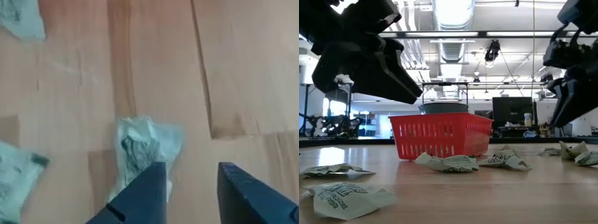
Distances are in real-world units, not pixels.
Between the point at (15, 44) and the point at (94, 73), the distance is 4 cm.
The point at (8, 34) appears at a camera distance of 18 cm.
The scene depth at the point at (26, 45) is 17 cm.
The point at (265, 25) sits 18 cm from the camera.
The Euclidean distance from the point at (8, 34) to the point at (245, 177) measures 14 cm.
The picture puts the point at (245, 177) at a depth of 9 cm.
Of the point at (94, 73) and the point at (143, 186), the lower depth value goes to the point at (143, 186).
